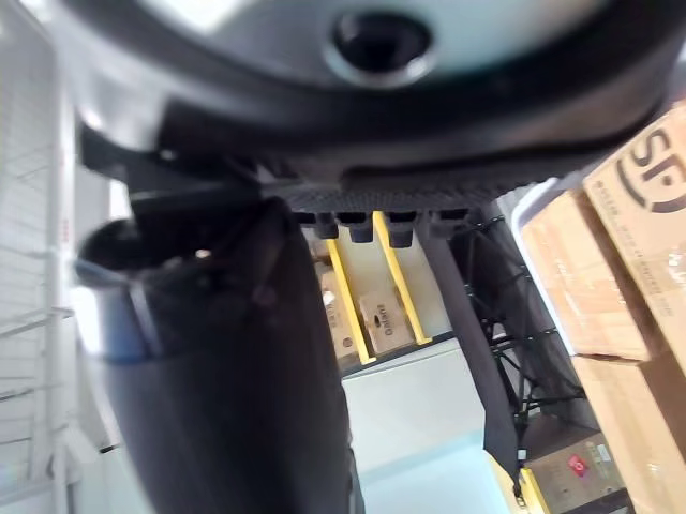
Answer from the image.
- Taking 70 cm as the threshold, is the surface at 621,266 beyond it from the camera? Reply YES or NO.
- NO.
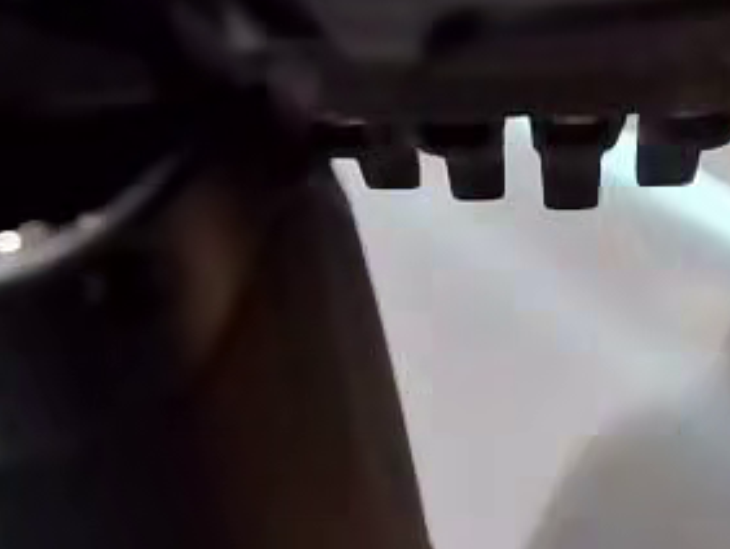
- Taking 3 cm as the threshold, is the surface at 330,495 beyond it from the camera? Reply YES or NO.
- YES.
